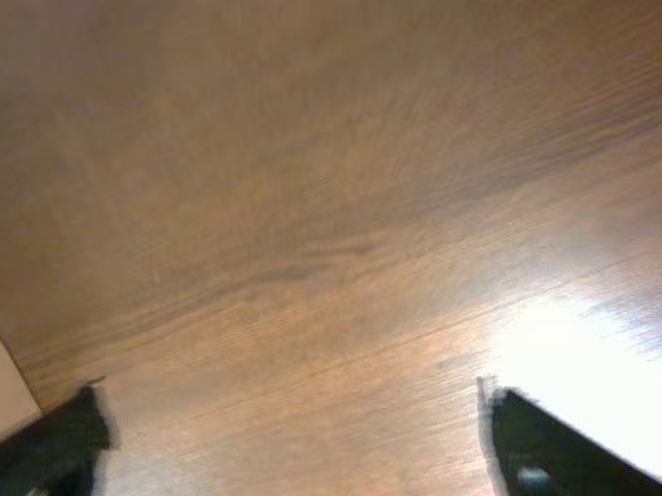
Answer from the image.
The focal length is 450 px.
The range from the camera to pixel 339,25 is 31.4 centimeters.
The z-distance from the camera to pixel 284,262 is 33.7 centimeters.
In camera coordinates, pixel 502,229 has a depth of 32.7 centimeters.
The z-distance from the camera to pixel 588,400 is 34.0 centimeters.
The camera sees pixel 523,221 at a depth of 32.6 centimeters.
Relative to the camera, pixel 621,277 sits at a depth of 32.8 centimeters.
